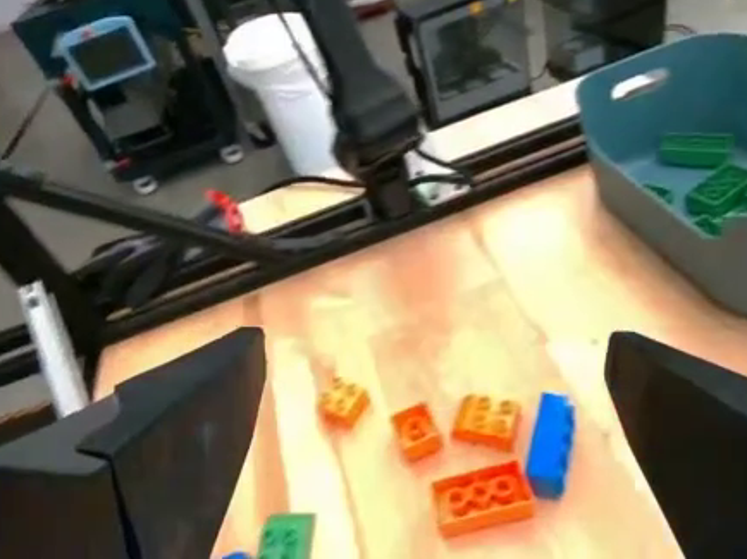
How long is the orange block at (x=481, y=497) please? 6.4 cm.
